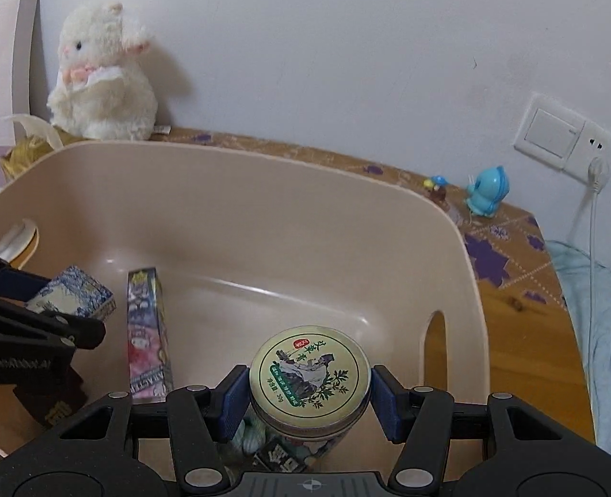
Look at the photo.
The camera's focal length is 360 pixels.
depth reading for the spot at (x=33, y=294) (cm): 17.6
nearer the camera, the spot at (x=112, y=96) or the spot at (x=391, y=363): spot at (x=391, y=363)
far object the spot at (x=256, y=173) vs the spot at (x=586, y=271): spot at (x=586, y=271)
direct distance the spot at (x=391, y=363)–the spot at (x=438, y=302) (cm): 6.9
